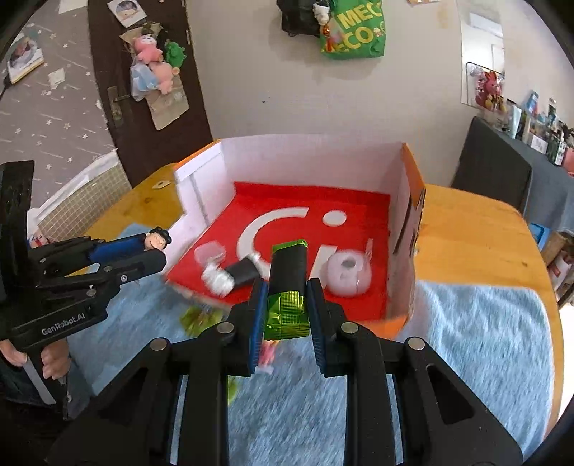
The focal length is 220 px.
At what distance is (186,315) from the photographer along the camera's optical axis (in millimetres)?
193

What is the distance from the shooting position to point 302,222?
29.0cm

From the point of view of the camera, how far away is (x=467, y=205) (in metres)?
0.291

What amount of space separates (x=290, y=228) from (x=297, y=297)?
0.603 ft

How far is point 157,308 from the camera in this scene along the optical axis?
0.614 ft

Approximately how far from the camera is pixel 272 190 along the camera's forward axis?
32.6 cm

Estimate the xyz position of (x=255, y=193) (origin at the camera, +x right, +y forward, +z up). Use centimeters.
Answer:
(-4.7, 33.9, 6.8)

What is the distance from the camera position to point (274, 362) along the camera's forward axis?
0.538ft

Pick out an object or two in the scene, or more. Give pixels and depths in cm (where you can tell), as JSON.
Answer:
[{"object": "blue towel", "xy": [484, 344]}, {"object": "green-and-black block", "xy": [287, 287], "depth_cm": 11.0}, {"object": "pink toy", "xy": [267, 353], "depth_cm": 17.1}]

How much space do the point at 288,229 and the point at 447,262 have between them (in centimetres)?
21.2

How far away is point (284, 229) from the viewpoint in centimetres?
28.6

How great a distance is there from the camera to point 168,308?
0.631 ft

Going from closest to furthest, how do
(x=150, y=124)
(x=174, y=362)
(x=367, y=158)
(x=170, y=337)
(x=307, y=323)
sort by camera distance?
(x=174, y=362)
(x=307, y=323)
(x=170, y=337)
(x=367, y=158)
(x=150, y=124)

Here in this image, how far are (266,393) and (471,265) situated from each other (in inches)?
10.87

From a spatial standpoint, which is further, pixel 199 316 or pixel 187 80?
pixel 187 80

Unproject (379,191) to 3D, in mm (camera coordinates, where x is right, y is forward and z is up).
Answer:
(124, 272, 59)

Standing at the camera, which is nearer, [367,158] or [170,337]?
[170,337]

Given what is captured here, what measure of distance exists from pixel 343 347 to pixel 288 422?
11.6 centimetres
